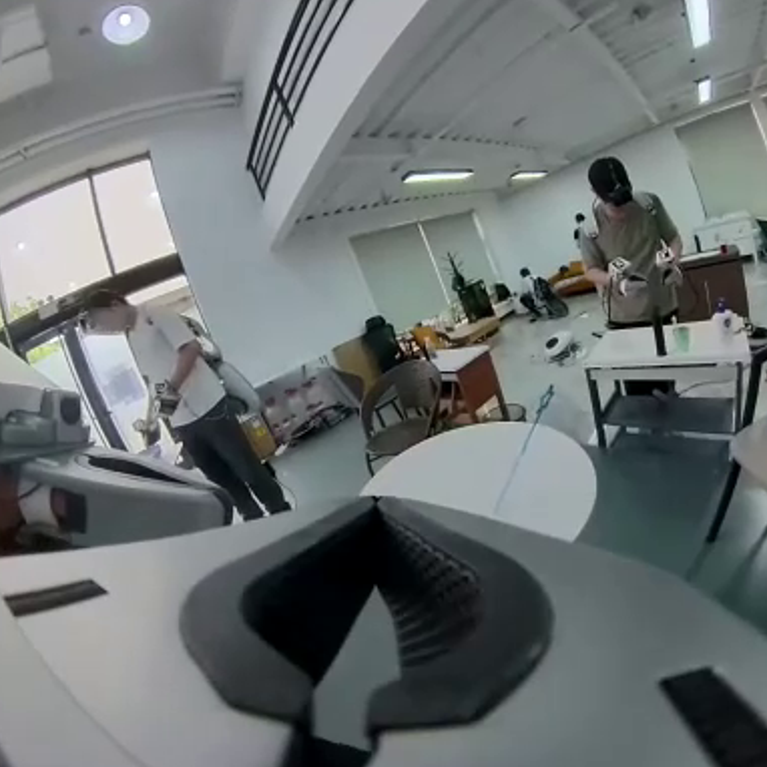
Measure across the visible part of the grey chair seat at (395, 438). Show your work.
Real size: about 38.9 cm
Edge pixels: (367, 453), (430, 421)
Size in the image = sqrt((430 - 367)^2 + (453 - 421)^2) = 71 px
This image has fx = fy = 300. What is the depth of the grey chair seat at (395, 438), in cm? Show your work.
Distance = focal length * real size / size in the image = 300 * 38.9 / 71 = 164.4 cm
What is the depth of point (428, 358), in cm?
224.9
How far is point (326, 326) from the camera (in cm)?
446.5
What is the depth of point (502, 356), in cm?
404.6
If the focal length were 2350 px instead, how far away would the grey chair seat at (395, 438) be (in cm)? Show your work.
Distance = focal length * real size / size in the image = 2350 * 38.9 / 71 = 1287.5 cm
